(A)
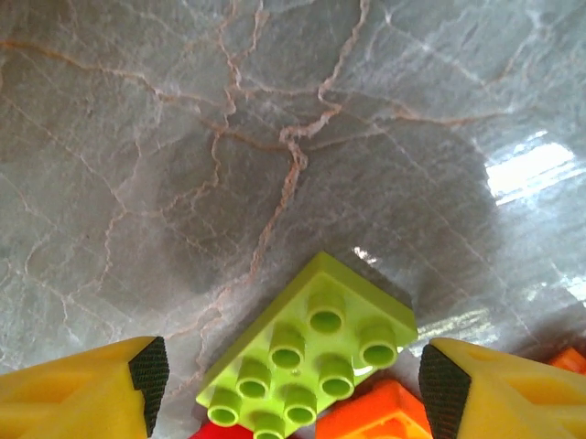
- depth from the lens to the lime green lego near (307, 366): 10 cm
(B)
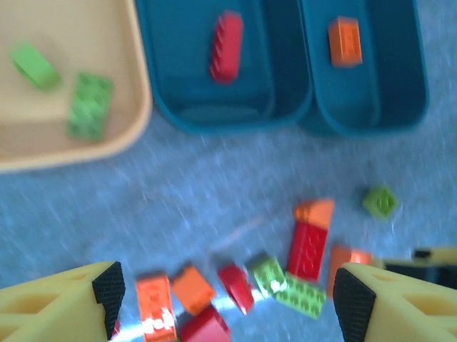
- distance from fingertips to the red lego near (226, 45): 26 cm
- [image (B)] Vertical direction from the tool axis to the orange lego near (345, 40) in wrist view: up
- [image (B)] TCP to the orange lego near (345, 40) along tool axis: 32 cm
